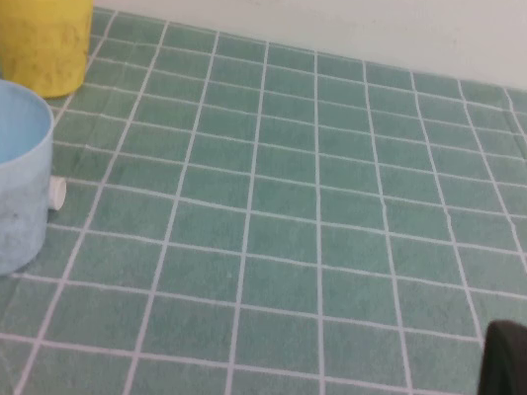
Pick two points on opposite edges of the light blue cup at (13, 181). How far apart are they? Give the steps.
Physical size ≈ 10.2 cm
Edges: (13, 83), (13, 271)
Size in pixels = 271 - 83 = 188 px
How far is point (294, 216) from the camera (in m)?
0.419
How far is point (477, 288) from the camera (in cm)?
40.2
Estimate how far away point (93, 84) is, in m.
0.491
